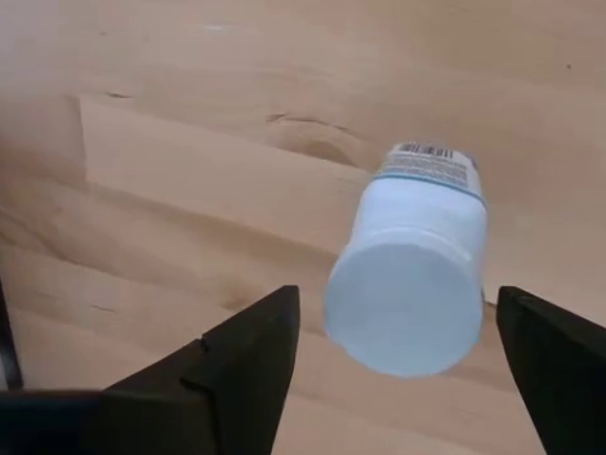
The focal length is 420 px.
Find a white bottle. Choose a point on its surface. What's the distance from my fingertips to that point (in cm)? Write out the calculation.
Where the fingertips would meet: at (404, 303), depth ≈ 10.9 cm
White bottle: at (402, 295), depth ≈ 9.9 cm
Ahead = object depth - fingertip depth = 9.9 - 10.9 = -1.0 cm
Right of the fingertips ≈ -0.1 cm
Down from the fingertips ≈ -0.4 cm
Total distance = √(ahead² + right² + down²) = √((-1.0)² + (-0.1)² + (-0.4)²) = 1.1 cm
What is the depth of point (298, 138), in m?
0.176
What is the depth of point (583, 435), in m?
0.073
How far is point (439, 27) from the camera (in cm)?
15.0
